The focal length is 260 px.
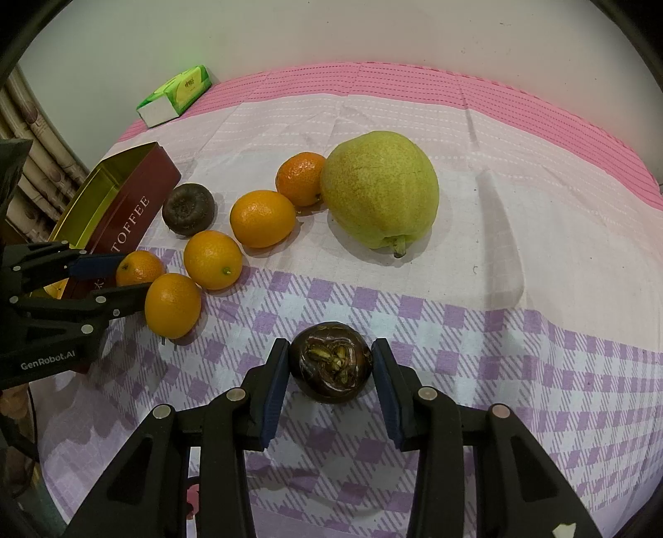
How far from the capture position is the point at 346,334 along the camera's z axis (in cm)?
11.4

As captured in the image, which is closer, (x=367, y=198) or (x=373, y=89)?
(x=367, y=198)

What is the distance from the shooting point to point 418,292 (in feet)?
0.448

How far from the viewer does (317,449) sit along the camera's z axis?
0.108 m

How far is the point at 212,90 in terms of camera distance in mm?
353

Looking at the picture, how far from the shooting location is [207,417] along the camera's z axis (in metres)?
0.064

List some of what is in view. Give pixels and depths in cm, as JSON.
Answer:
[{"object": "pink checked tablecloth", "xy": [477, 290], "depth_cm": 13.2}]

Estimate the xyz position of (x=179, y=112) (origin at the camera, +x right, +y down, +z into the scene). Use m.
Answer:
(-0.266, -0.298, 0.318)

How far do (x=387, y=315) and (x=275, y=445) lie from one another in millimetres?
93

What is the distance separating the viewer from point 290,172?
0.148 metres

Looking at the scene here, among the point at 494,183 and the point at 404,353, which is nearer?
the point at 404,353

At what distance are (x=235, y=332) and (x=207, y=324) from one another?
0.87 inches

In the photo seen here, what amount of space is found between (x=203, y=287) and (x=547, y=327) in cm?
20.4

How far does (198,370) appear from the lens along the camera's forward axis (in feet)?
0.436

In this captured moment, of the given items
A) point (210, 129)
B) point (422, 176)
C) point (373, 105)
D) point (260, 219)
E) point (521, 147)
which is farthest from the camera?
point (210, 129)

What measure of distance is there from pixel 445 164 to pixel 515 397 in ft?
0.574

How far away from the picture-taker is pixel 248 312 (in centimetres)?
14.5

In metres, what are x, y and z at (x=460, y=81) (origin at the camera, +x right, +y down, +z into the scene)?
(0.191, -0.292, 0.249)
